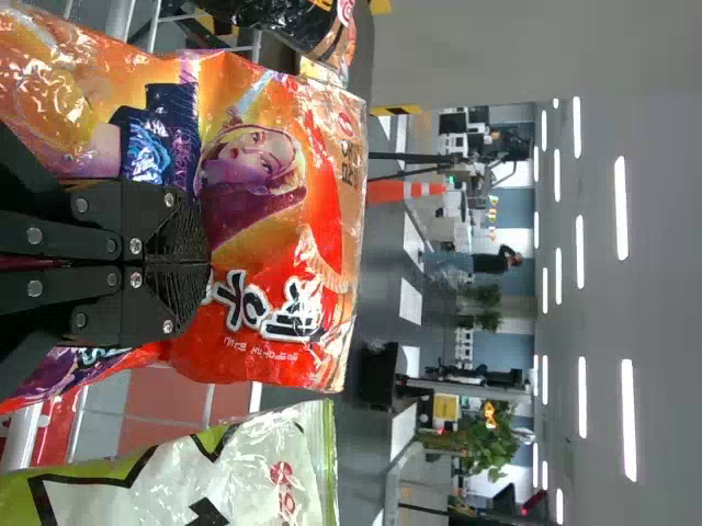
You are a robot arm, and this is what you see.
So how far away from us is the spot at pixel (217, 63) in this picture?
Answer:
17.7 centimeters
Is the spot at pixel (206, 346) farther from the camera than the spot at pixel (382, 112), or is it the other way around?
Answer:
the spot at pixel (382, 112)
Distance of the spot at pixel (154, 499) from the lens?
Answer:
15.3 centimeters
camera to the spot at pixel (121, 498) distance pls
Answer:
15.0 centimeters
